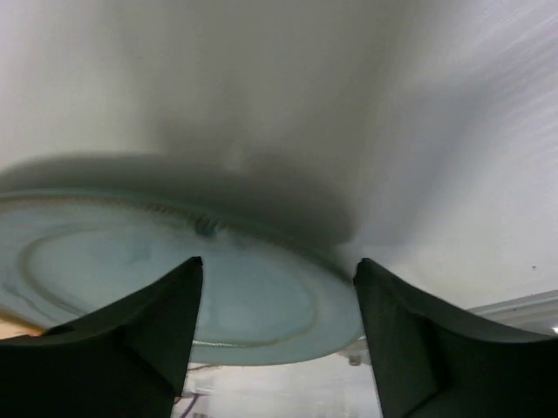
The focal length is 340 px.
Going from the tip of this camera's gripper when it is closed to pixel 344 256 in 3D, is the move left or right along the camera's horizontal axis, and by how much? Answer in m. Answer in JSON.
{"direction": "right", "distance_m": 0.031}

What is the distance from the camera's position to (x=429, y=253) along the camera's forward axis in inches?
5.93

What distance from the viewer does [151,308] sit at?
0.293ft

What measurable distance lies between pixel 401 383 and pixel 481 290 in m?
0.11

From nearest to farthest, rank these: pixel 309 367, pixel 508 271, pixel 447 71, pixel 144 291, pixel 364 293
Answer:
pixel 447 71
pixel 144 291
pixel 364 293
pixel 508 271
pixel 309 367

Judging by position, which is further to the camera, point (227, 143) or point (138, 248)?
point (138, 248)

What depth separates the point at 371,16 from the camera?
0.237 feet

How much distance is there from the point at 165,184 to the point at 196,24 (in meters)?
0.07

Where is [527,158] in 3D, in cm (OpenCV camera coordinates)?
(7.2, -1.6, 10.1)

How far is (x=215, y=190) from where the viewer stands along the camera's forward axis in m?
0.13

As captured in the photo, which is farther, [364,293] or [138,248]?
[138,248]

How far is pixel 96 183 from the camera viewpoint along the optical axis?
13.4 cm

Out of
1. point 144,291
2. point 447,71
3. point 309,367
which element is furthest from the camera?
point 309,367

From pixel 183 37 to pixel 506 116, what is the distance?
0.09m

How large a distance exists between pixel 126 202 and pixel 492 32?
126mm

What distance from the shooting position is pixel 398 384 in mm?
94

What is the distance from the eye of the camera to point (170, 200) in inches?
5.37

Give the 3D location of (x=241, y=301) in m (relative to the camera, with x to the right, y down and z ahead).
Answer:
(-0.026, 0.052, 0.203)

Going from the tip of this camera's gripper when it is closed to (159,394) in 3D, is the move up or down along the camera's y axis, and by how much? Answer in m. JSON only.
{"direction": "down", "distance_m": 0.029}

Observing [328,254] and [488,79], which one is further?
[328,254]

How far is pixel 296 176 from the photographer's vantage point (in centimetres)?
11.9

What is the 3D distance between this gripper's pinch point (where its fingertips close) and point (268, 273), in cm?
2.3

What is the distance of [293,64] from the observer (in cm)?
8.3

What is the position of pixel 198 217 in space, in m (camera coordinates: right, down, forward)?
(-0.034, 0.002, 0.135)

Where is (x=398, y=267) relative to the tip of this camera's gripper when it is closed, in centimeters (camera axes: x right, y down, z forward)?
(5.7, 0.5, 1.5)

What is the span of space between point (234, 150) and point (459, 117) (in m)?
0.07
